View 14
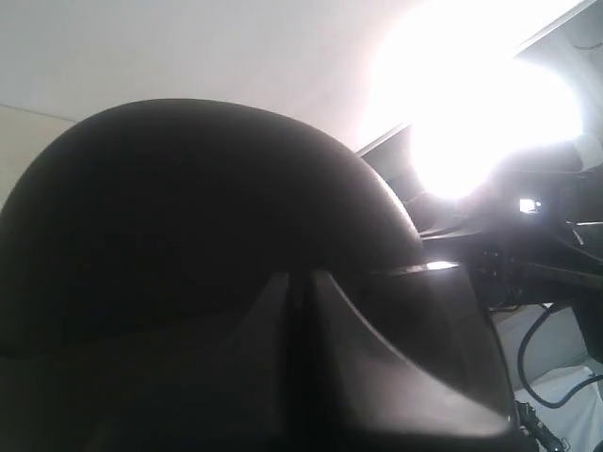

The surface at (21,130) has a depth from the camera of 66.4 cm.
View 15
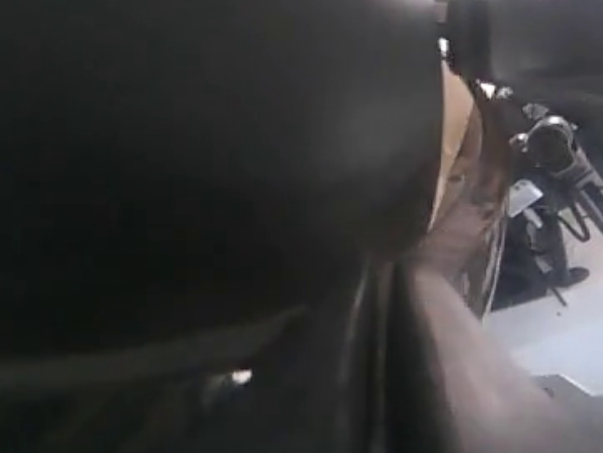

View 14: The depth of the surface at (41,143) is 68.3 cm.
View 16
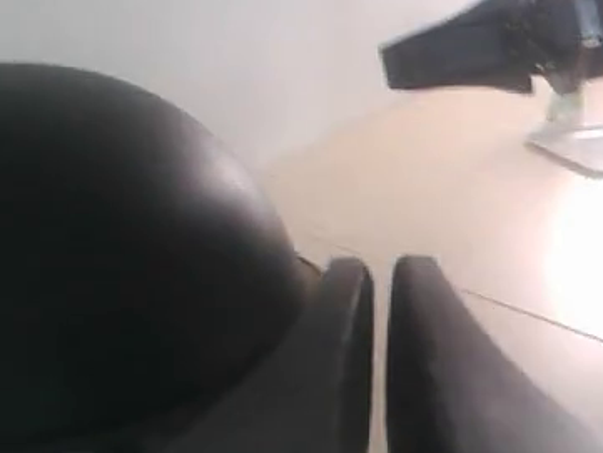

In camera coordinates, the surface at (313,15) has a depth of 116.9 cm.
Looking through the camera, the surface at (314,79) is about 123.3 cm away.
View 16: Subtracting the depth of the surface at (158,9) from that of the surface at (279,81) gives 22.6 cm.
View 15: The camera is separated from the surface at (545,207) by 129.5 cm.
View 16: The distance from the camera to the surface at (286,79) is 117.4 cm.
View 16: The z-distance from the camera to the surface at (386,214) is 106.9 cm.
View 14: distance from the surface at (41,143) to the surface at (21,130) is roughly 3.0 cm
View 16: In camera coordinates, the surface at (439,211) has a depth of 108.4 cm.
